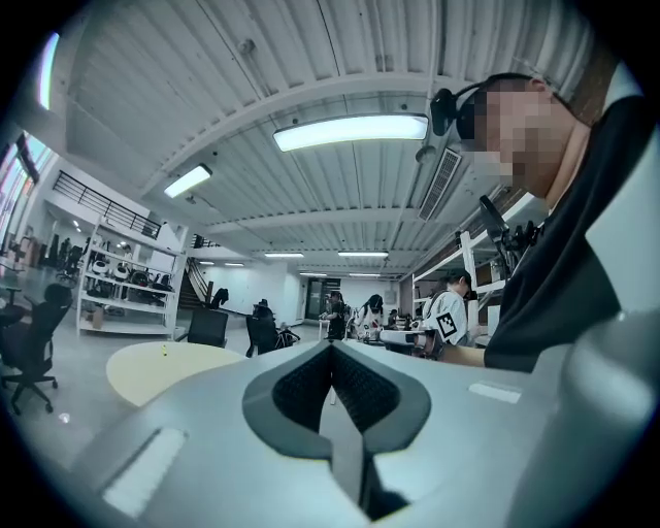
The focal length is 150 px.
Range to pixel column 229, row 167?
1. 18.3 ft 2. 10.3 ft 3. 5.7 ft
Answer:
3
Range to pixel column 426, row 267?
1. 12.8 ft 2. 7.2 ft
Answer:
1
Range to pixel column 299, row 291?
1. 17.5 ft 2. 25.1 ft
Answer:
1
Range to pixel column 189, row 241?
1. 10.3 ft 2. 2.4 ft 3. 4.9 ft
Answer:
1
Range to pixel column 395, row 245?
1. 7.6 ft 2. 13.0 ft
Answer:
2
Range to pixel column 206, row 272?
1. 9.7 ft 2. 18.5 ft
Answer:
2
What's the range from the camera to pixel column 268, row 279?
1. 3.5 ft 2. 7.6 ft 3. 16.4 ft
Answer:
3
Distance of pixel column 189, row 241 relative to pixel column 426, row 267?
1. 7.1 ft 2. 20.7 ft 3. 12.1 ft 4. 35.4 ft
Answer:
2
